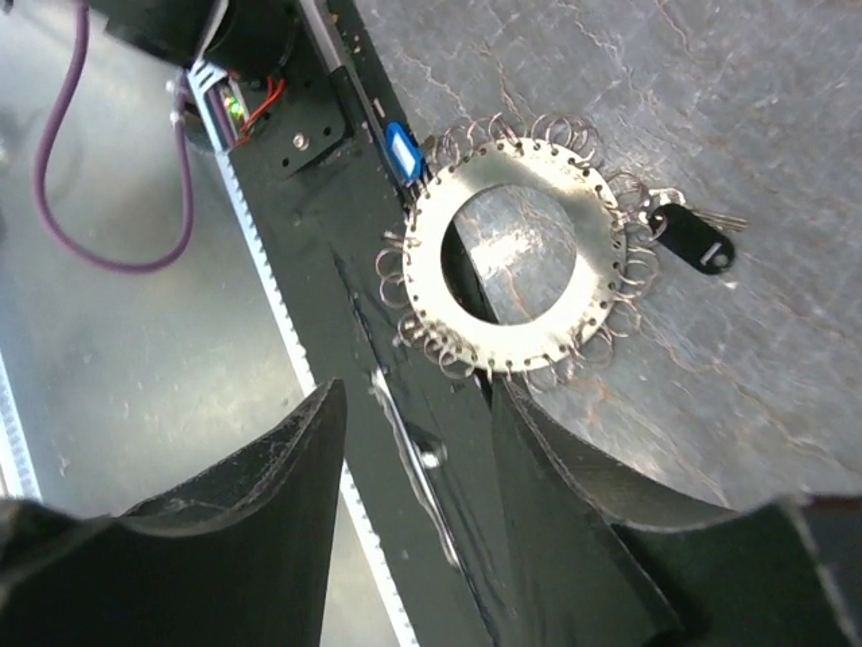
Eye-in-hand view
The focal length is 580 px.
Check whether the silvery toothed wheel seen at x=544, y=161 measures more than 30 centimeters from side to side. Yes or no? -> no
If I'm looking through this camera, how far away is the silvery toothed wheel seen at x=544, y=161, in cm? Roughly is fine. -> 34 centimeters
